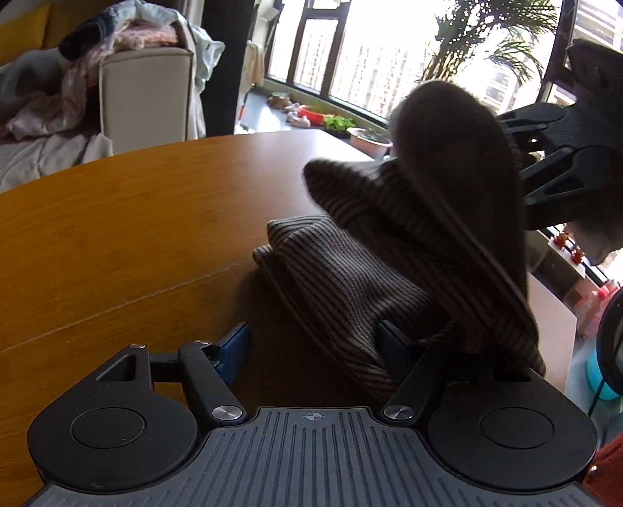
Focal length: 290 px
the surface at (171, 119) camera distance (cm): 62.6
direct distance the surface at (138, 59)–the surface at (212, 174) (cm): 49.2
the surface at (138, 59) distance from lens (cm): 47.0
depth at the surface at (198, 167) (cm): 31.9
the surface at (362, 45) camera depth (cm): 217.5
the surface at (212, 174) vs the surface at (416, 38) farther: surface at (416, 38)
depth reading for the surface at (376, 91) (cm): 228.4
